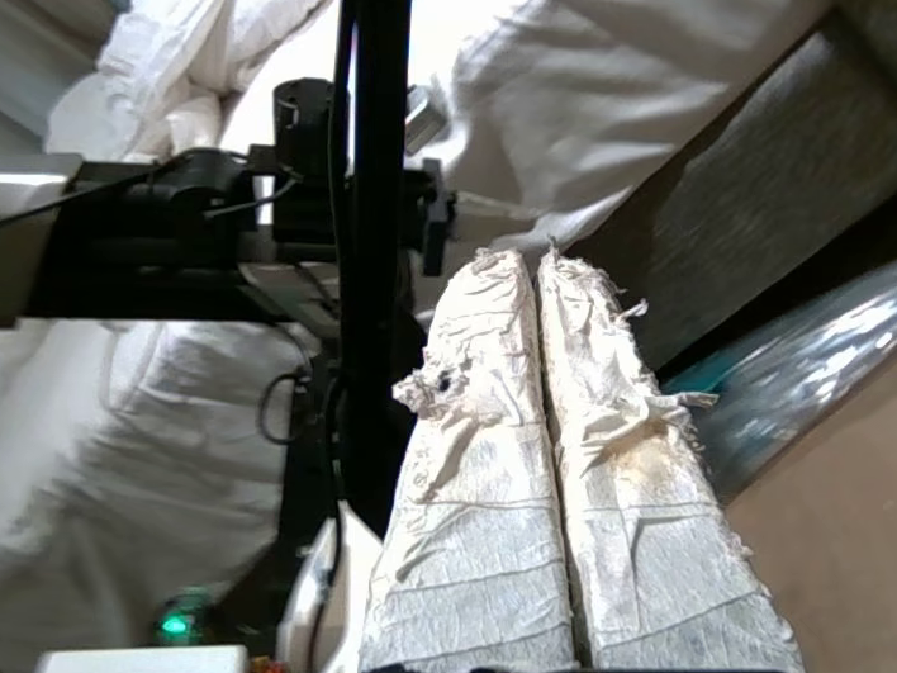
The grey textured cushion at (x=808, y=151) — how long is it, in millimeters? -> 329 millimeters.
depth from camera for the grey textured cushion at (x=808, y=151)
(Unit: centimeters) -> 81.9 centimeters.
